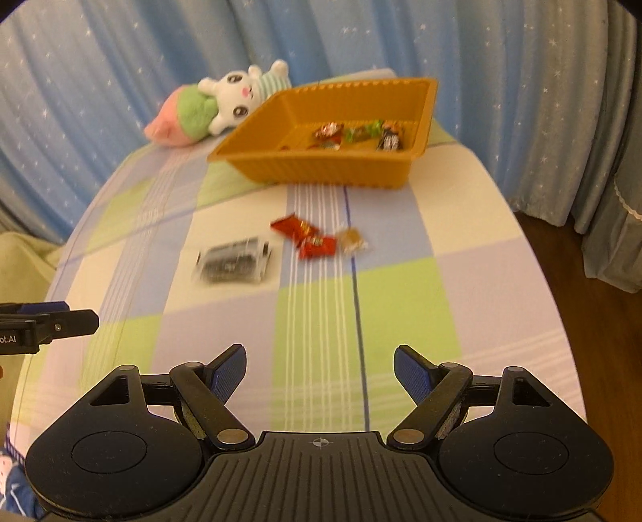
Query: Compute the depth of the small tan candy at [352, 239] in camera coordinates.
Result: 28.4 centimetres
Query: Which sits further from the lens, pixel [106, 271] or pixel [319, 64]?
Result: pixel [319, 64]
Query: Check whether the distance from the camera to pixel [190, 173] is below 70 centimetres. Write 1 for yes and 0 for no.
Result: 1
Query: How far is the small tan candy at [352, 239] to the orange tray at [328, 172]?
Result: 9.8 centimetres
